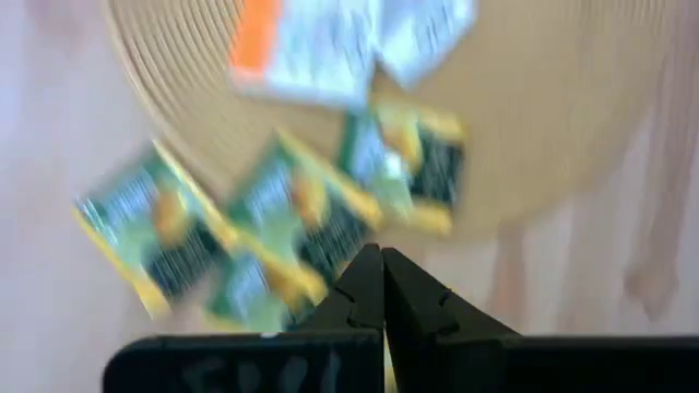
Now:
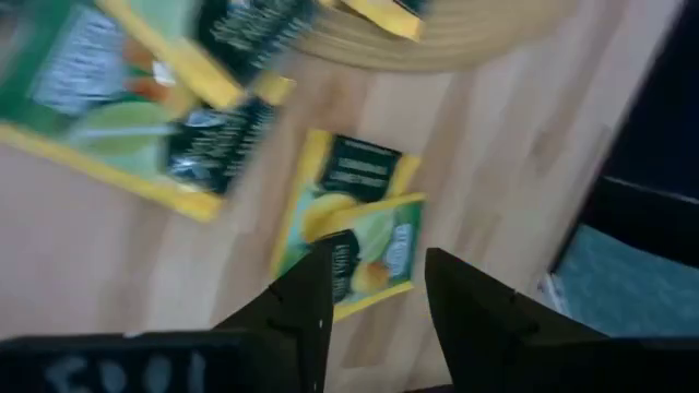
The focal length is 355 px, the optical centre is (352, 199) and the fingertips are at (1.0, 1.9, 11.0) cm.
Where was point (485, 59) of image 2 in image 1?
[529, 222]
